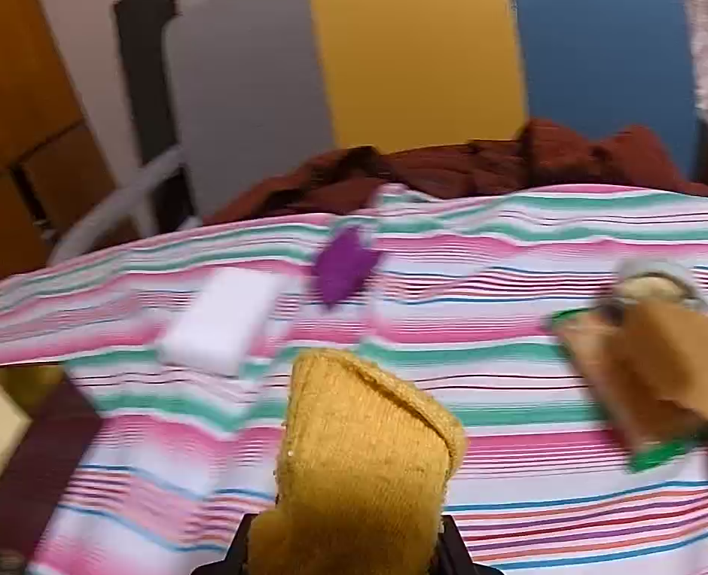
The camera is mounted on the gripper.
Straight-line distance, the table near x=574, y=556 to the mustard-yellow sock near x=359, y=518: 126 millimeters.
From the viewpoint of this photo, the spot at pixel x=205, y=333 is 285 millimeters away.
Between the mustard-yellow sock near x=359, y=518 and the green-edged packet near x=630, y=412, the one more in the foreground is the mustard-yellow sock.
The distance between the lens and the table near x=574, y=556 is 146 millimeters.
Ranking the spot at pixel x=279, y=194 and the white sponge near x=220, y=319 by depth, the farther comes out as the spot at pixel x=279, y=194.
